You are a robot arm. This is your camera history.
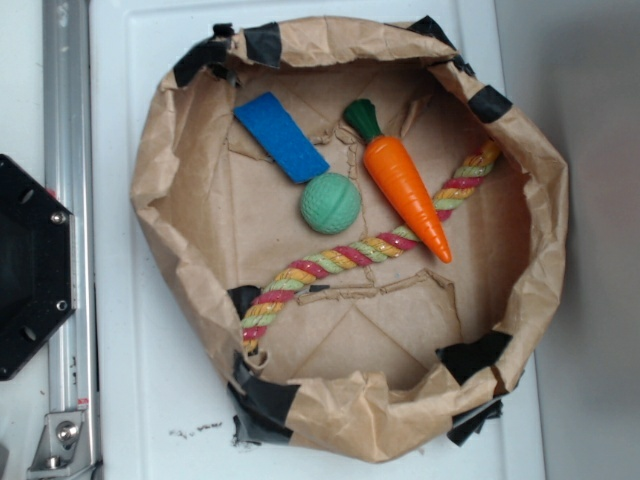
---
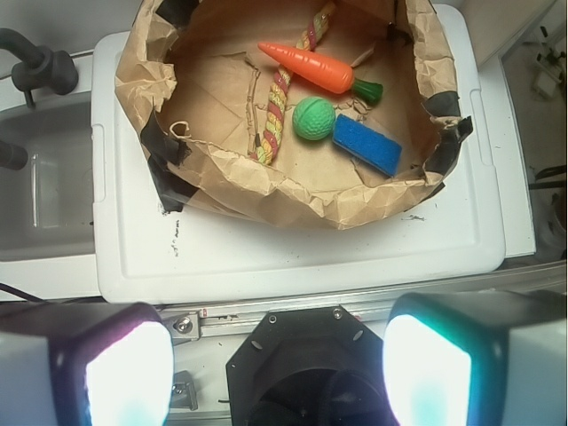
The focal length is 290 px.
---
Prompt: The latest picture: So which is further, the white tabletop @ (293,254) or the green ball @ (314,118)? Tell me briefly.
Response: The more distant is the white tabletop.

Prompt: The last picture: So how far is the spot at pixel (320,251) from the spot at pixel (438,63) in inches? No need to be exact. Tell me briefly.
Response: Looks like 8 inches.

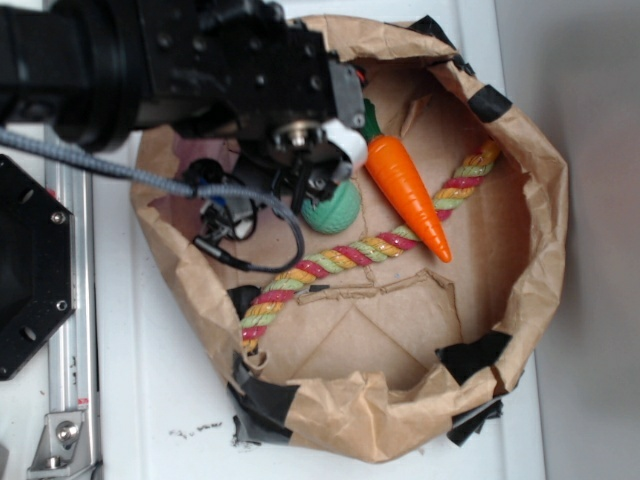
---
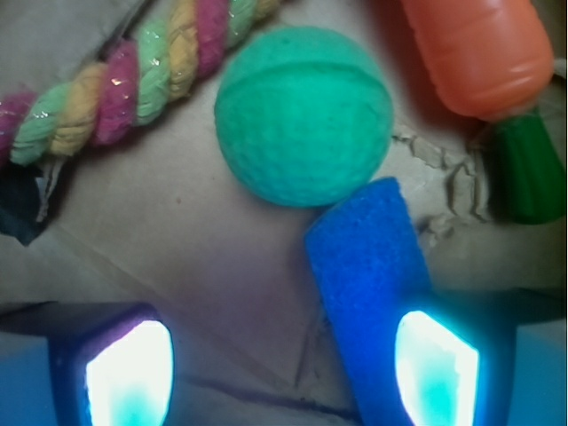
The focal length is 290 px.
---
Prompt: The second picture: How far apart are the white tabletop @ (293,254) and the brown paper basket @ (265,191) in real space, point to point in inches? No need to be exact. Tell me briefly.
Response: ~6 inches

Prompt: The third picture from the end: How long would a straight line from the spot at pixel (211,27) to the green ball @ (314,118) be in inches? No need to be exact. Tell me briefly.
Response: approx 6 inches

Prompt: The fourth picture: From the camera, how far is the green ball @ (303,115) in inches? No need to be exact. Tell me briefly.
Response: I'd estimate 2 inches.

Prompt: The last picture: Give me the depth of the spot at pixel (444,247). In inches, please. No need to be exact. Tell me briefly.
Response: Estimated at 3 inches.

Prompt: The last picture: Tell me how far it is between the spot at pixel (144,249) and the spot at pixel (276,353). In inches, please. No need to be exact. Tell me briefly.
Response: roughly 2 inches

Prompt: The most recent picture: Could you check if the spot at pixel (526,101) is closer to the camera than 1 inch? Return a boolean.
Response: False

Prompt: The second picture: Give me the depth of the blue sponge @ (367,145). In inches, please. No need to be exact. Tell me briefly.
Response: The camera is 11 inches from the blue sponge @ (367,145).

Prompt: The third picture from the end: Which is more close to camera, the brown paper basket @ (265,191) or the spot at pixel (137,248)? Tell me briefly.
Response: Looks like the brown paper basket @ (265,191).

